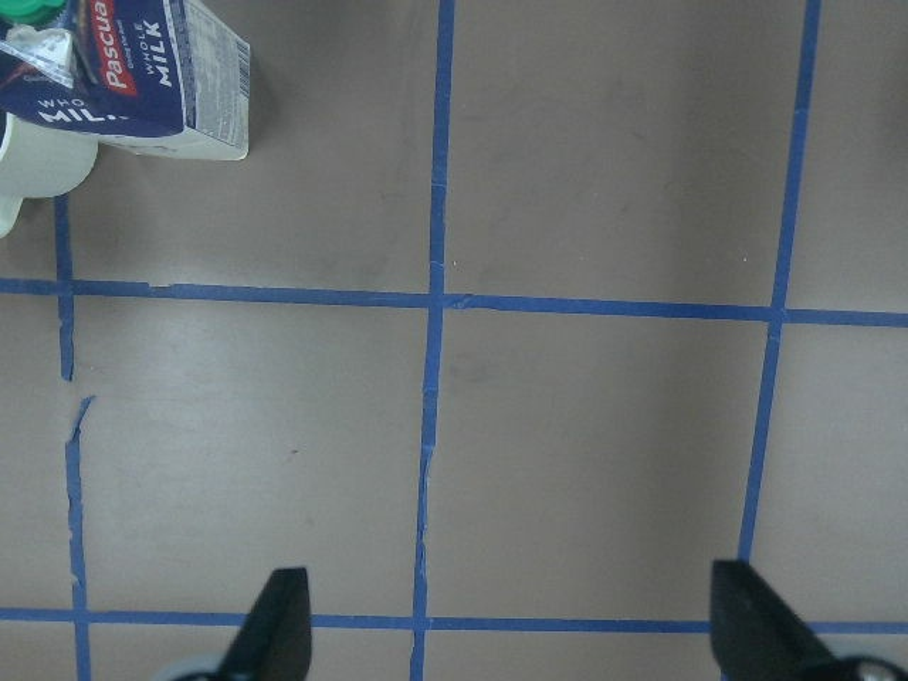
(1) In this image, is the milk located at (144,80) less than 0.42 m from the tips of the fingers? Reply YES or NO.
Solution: YES
